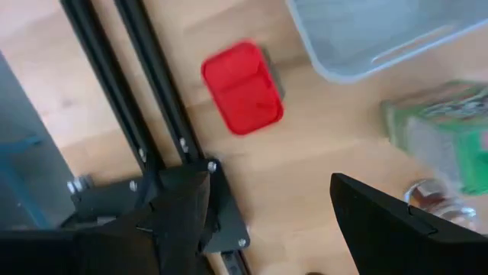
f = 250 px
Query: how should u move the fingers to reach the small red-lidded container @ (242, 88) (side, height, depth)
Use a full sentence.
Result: In the tool frame, the small red-lidded container is offset from the fingertips by 13 mm left, 28 mm up and 92 mm forward.
